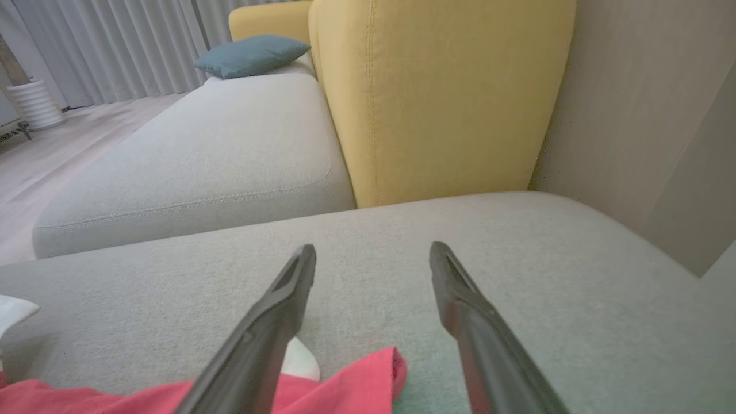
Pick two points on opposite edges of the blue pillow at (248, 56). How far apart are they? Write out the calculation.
Real span ≈ 52.7 cm
Edge pixels: (201, 69), (303, 43)
Apparent span = √((303 − 201)² + (69 − 43)²) = 105 px
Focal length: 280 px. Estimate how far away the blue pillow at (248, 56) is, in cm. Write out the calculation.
Distance = focal length × real span / apparent span = 280 × 52.7 / 105 = 140.5 cm
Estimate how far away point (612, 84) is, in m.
0.348
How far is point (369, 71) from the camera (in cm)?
35.8
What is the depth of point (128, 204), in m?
0.455
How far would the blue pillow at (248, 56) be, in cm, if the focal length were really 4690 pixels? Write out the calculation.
Distance = focal length × real span / apparent span = 4690 × 52.7 / 105 = 2353.9 cm
